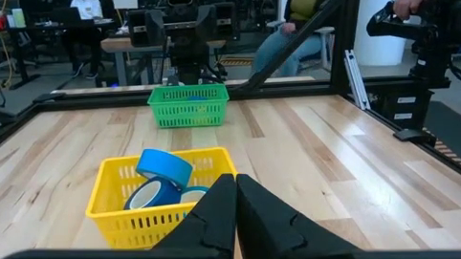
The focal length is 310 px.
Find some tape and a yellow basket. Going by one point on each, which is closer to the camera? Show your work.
Tape: pixel (160, 163), depth ~ 32.9 cm
Yellow basket: pixel (132, 228), depth ~ 29.4 cm
Comparison: 29.4 < 32.9
Answer: yellow basket
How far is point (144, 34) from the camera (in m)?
0.55
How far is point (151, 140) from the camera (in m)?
0.56
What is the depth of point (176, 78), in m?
0.73
